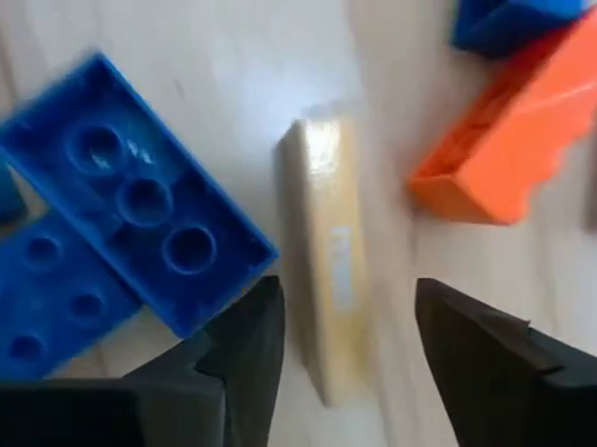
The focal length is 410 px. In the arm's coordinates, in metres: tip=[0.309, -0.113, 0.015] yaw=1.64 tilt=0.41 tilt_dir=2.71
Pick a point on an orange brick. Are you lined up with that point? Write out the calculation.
Orange brick: at (524, 112)
Where the gripper would land: (356, 293)
Offset right in the picture ≈ 0.043 m
Offset up in the picture ≈ 0.049 m
Picture right, in the arm's axes = (cos(yaw), sin(yaw)) = (cos(1.64), sin(1.64)) = (-0.069, 0.998)
Picture up, in the arm's axes = (-sin(yaw), cos(yaw)) = (-0.998, -0.069)
Move = offset right × picture right + offset up × picture up = 0.043 × (-0.069, 0.998) + 0.049 × (-0.998, -0.069) = (-0.052, 0.040) m
Goal = tip + move = (0.309, -0.113) + (-0.052, 0.040) = (0.257, -0.073) m
Distance to move = √((-0.052)² + 0.040²) = 0.066 m
Lined up (within 0.02 m)? 0.066 ≥ 0.02, so no
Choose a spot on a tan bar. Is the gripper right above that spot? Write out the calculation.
Tan bar: at (330, 260)
Where the gripper would land: (356, 293)
Offset right in the picture ≈ -0.007 m
Offset up in the picture ≈ 0.010 m
Picture right, in the arm's axes = (cos(yaw), sin(yaw)) = (cos(1.64), sin(1.64)) = (-0.069, 0.998)
Picture up, in the arm's axes = (-sin(yaw), cos(yaw)) = (-0.998, -0.069)
Move = offset right × picture right + offset up × picture up = -0.007 × (-0.069, 0.998) + 0.010 × (-0.998, -0.069) = (-0.009, -0.008) m
Goal = tip + move = (0.309, -0.113) + (-0.009, -0.008) = (0.300, -0.121) m
Distance to move = √((-0.009)² + (-0.008)²) = 0.012 m
Lined up (within 0.02 m)? 0.012 < 0.02, so yes
